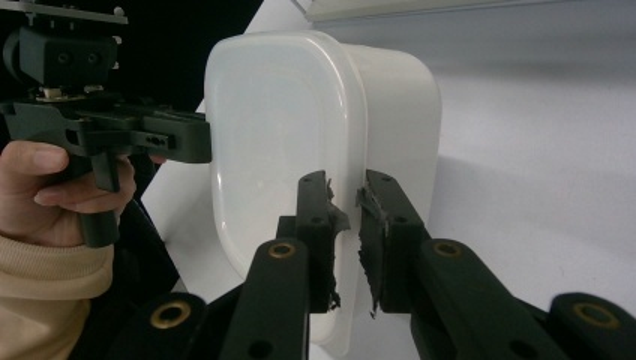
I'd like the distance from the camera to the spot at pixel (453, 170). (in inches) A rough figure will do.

7 inches

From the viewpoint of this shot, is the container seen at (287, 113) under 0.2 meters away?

yep

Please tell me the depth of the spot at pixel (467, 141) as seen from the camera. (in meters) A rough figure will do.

0.18 meters

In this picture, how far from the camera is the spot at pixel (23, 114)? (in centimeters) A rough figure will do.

19 centimeters

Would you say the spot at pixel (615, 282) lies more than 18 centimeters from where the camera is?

nope

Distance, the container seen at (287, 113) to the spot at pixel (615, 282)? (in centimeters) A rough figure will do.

14 centimeters

